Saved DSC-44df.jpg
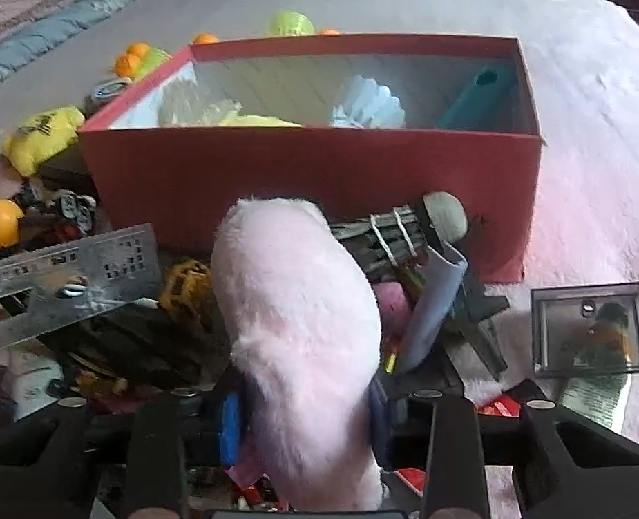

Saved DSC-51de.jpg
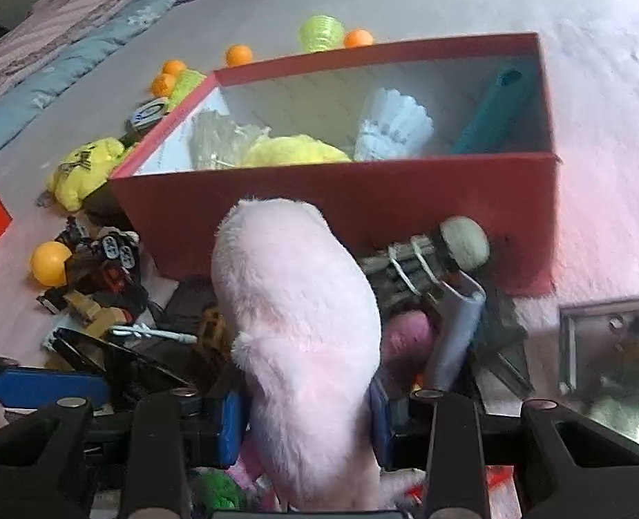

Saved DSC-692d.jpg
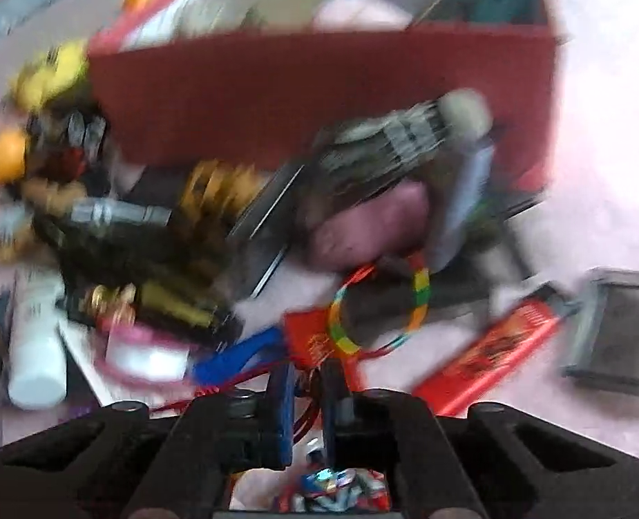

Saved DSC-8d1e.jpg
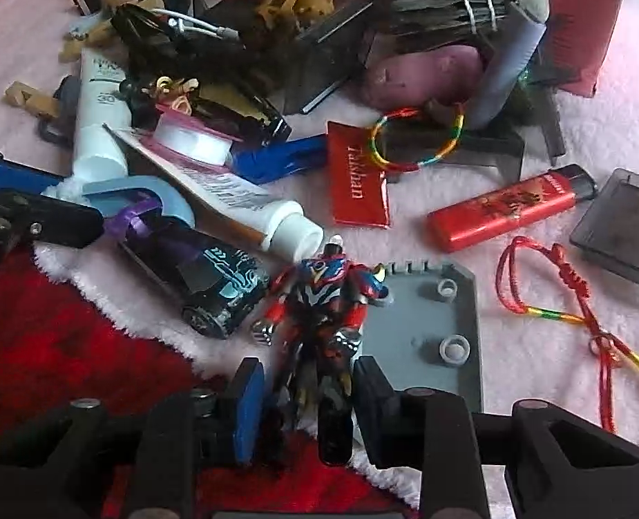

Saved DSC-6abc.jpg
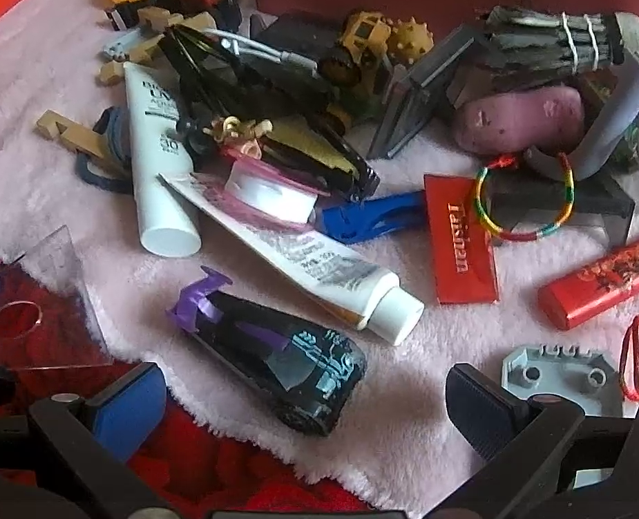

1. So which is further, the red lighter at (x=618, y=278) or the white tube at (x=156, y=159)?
The white tube
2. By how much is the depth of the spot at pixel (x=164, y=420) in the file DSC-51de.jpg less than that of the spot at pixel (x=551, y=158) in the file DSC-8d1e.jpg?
14.2 cm
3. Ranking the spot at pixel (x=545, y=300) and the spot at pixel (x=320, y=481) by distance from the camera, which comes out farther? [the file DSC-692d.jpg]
The spot at pixel (x=545, y=300)
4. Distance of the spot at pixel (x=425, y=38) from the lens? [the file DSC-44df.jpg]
35.9 cm
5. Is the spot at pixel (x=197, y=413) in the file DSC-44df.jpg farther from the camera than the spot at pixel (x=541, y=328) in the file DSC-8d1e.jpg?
No
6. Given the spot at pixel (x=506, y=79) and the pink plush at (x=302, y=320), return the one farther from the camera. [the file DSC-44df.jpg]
The spot at pixel (x=506, y=79)
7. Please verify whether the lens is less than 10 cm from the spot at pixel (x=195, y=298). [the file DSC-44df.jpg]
No
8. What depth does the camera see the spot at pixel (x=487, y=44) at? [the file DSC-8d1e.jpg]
22.4 cm
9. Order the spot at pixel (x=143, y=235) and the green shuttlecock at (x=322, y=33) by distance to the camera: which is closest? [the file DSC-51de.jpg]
The spot at pixel (x=143, y=235)
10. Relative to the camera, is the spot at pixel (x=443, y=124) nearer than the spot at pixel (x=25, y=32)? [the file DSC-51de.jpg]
Yes
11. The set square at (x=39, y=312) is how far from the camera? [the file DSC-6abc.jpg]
19.2 cm
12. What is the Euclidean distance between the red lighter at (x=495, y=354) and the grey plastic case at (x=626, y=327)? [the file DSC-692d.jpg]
6.2 cm
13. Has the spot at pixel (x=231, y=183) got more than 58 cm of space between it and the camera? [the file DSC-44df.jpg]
No
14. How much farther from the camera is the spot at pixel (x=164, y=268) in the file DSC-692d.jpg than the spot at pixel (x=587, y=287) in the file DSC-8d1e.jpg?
6.0 cm
